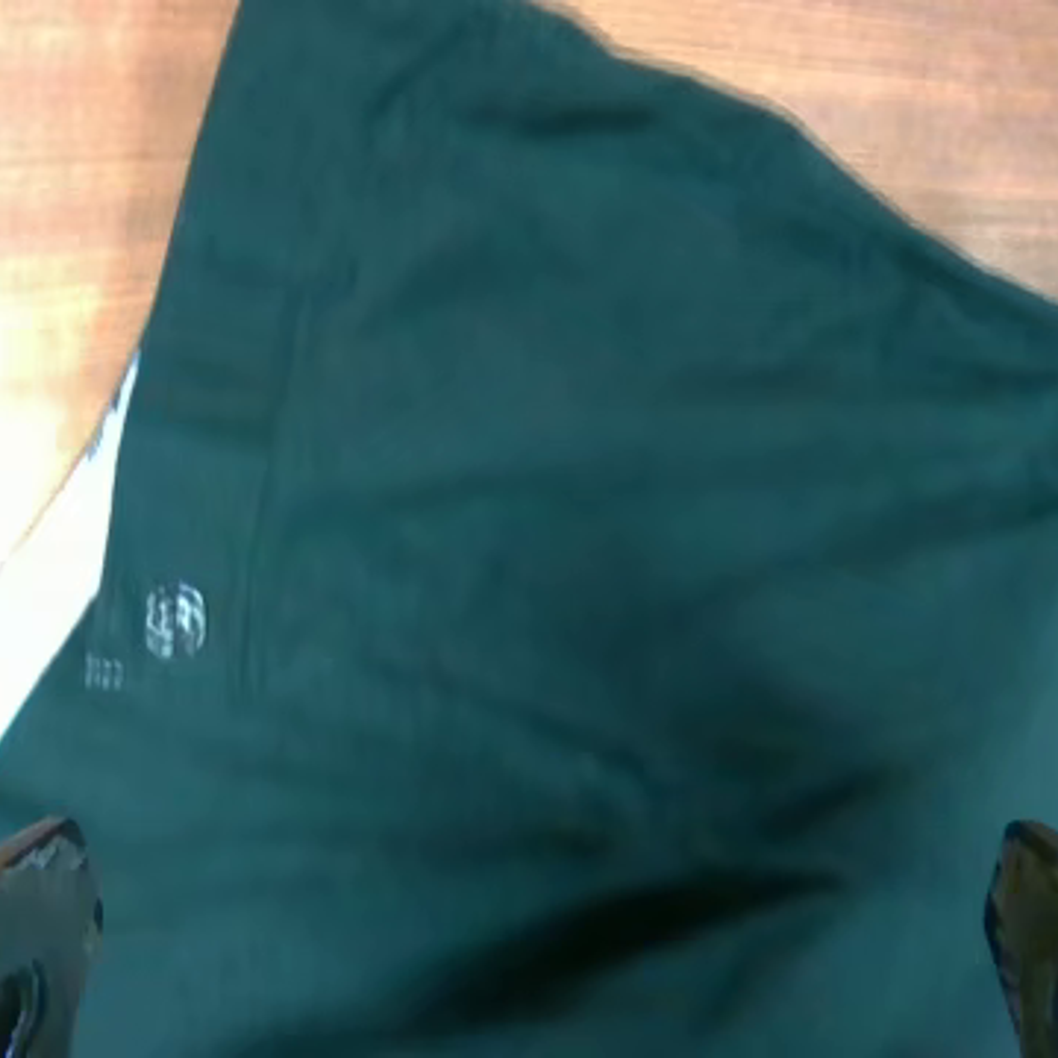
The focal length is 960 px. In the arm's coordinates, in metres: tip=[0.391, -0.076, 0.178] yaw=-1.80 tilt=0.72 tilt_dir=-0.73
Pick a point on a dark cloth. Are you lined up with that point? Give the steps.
Dark cloth: pixel (656, 586)
Going straight down, the gripper lands at: (283, 749)
Gap right in the picture ≈ 0.120 m
Gap up in the picture ≈ 0.052 m
Picture right, in the arm's axes = (cos(yaw), sin(yaw)) = (cos(-1.80), sin(-1.80)) = (-0.227, -0.974)
Picture up, in the arm's axes = (-sin(yaw), cos(yaw)) = (0.974, -0.227)
Move = gap right × picture right + gap up × picture up = 0.120 × (-0.227, -0.974) + 0.052 × (0.974, -0.227) = (0.023, -0.129) m
Target = tip + move = (0.391, -0.076) + (0.023, -0.129) = (0.414, -0.205) m
Length of the move = √(0.023² + (-0.129)²) = 0.131 m
Lined up (within 0.02 m)? 0.131 ≥ 0.02, so no
